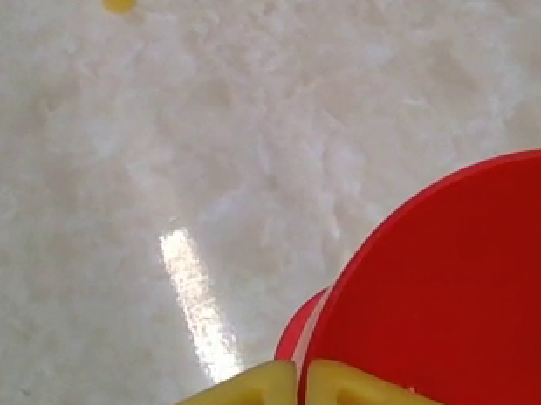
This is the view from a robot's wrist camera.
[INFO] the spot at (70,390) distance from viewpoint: 43.7 centimeters
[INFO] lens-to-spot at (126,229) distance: 47.1 centimeters
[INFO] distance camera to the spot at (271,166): 48.7 centimeters
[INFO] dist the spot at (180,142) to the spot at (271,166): 6.8 centimeters
